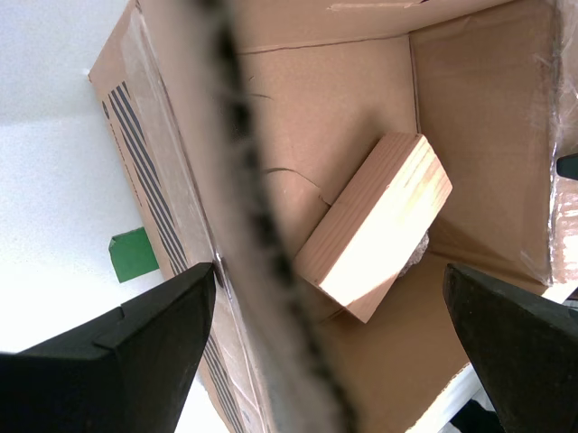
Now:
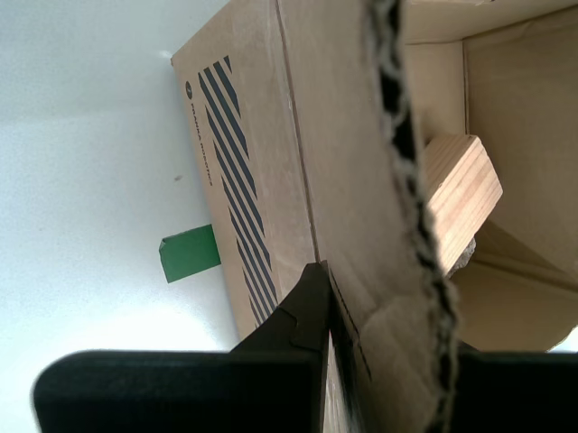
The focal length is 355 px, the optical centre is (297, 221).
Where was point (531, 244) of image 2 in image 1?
[481, 236]
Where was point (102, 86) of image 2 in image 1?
[16, 105]
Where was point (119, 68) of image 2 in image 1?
[34, 85]
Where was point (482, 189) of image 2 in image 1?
[431, 187]
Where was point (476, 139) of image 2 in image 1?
[422, 138]
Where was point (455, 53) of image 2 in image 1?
[400, 50]
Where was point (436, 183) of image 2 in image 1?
[383, 185]
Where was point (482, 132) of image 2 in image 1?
[431, 127]
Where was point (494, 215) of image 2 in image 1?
[445, 209]
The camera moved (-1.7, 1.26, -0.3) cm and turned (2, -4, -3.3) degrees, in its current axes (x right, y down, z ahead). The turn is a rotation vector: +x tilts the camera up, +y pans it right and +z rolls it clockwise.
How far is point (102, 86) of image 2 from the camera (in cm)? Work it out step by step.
In image 1: (16, 105)
Lens distortion: small
Corrected for the turn = (16, 105) rotated by (-2, 4, 3.3) degrees = (63, 110)
Disparity in x = 63 − 102 = -39 px
Pixels from centre = 63 − 297 = -234 px
Depth = (focal length × move right − pixels from centre × move ahead) ÷ disparity = (355 × (-1.7) − (-234) × (-0.3)) ÷ (-39) = (-603.5 − 70.2) ÷ (-39) = -673.7 ÷ (-39) = 17.3 cm
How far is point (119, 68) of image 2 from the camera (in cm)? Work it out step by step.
In image 1: (34, 85)
Lens distortion: small
Corrected for the turn = (34, 85) rotated by (-2, 4, 3.3) degrees = (81, 92)
Disparity in x = 81 − 119 = -38 px
Pixels from centre = 81 − 297 = -216 px
Depth = (focal length × move right − pixels from centre × move ahead) ÷ disparity = (355 × (-1.7) − (-216) × (-0.3)) ÷ (-38) = (-603.5 − 64.8) ÷ (-38) = -668.3 ÷ (-38) = 17.6 cm
